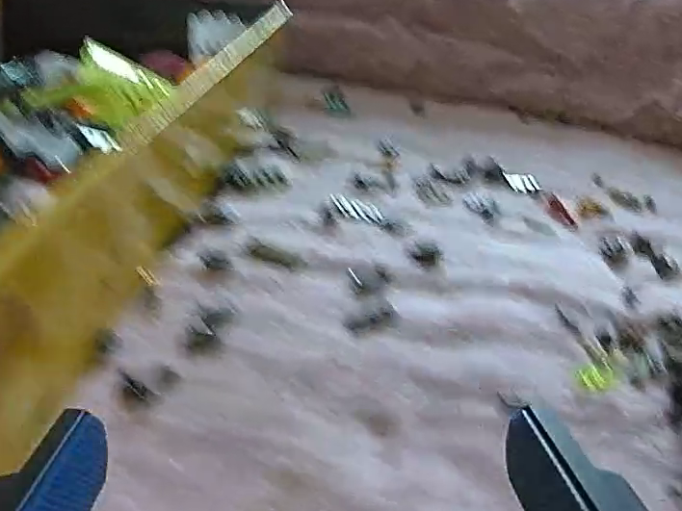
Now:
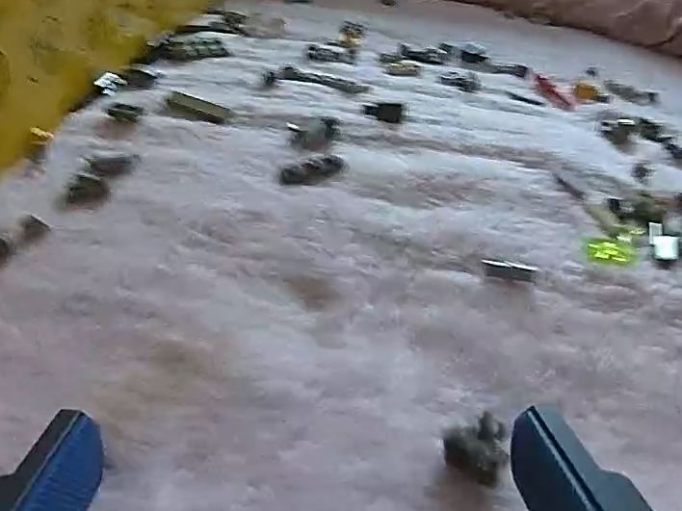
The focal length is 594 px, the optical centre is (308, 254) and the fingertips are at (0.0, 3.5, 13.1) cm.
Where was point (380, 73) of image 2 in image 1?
[417, 204]
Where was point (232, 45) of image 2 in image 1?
[290, 174]
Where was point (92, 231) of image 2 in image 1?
[216, 380]
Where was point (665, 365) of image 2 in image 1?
[630, 469]
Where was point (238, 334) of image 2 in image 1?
[333, 460]
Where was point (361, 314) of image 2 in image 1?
[413, 440]
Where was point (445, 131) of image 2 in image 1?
[472, 272]
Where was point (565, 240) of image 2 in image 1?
[561, 370]
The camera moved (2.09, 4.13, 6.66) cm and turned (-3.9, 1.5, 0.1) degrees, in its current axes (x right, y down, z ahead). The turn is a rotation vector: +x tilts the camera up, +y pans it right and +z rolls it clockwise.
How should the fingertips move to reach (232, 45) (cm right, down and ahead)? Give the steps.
In image 1: (290, 174)
Lens distortion: too large to triangulate
Estimated depth ~ 33.5 cm
Right of the camera ~ -4.5 cm
Down from the camera ~ -12.4 cm
From the fingertips = (right, down, depth) - fingertips = (-4.5, -12.4, 33.5) - (0.0, 3.5, 13.1) = (-4.5, -15.9, 20.4) cm
Would the fingertips close on that exact spot? no
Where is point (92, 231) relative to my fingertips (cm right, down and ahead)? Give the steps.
In image 1: (216, 380)
Lens distortion: small
Corrected for the turn = (216, 380) rotated by (3.9, -1.5, -0.1) degrees = (201, 339)
Parallax in x = 201 - 92 = 109 px
Pixels from centre = 201 - 308 = -107 px
Depth = (focal length * move right - pixels from centre * move ahead) / parallax = (594 * 2.09 - (-107) * 6.66) / 109 = (1241.46 - (-712.62)) / 109 = 1954.08 / 109 = 17.9 cm
Right of the camera ~ -6.8 cm
Down from the camera ~ -0.7 cm
From the fingertips = (right, down, depth) - fingertips = (-6.8, -0.7, 17.9) - (0.0, 3.5, 13.1) = (-6.8, -4.2, 4.8) cm
Would the fingertips close on that exact spot? no
